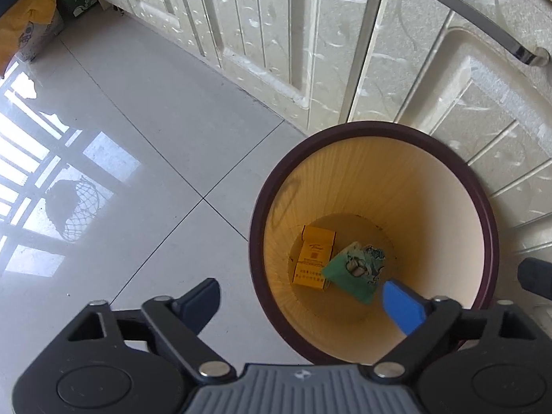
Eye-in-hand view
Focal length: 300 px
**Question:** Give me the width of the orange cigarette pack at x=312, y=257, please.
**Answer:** 5.1 cm

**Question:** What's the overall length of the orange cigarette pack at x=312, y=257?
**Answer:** 10.0 cm

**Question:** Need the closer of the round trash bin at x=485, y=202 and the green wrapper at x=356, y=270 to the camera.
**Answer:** The round trash bin

